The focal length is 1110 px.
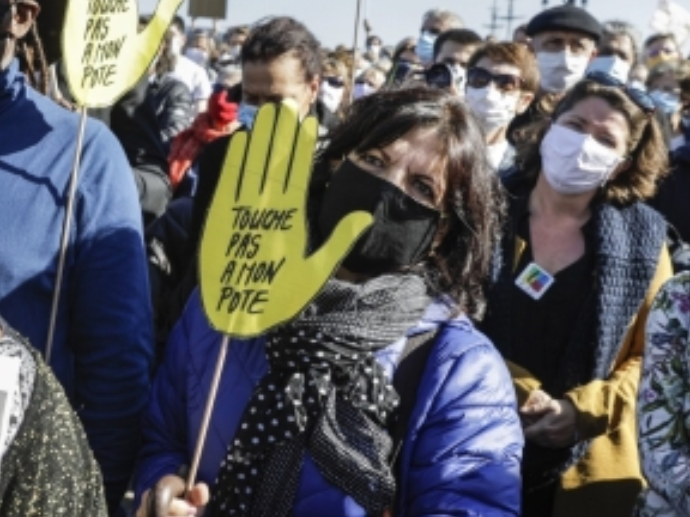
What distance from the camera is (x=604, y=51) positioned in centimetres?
665

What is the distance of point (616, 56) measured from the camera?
21.5ft

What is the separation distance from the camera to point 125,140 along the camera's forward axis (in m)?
5.07

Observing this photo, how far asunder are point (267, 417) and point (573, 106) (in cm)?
199

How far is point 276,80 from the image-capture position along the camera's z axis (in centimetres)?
480

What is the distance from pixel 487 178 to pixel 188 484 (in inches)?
36.9

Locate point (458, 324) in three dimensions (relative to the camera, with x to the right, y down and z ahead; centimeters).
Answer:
(22, 13, 224)

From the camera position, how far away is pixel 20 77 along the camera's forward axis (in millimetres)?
2422

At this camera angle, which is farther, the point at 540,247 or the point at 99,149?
the point at 540,247

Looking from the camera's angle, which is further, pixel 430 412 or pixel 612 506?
pixel 612 506

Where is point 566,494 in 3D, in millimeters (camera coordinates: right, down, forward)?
(614, 660, 3224)

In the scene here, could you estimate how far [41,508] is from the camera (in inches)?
48.2

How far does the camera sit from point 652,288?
3386mm

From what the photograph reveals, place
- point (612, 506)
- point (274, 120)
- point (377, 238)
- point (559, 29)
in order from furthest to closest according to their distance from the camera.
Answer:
1. point (559, 29)
2. point (612, 506)
3. point (377, 238)
4. point (274, 120)

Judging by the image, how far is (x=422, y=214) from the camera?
7.67ft

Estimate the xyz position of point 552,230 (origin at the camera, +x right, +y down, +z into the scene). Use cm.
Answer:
(64, -9, 357)

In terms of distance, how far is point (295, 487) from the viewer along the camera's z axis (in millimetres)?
2052

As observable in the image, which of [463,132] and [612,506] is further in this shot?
[612,506]

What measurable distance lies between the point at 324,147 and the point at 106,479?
36.3 inches

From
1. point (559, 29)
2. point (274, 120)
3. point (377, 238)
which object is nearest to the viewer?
point (274, 120)

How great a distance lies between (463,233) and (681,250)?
1.57 metres

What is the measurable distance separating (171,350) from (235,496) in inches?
15.5

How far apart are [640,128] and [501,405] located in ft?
5.95
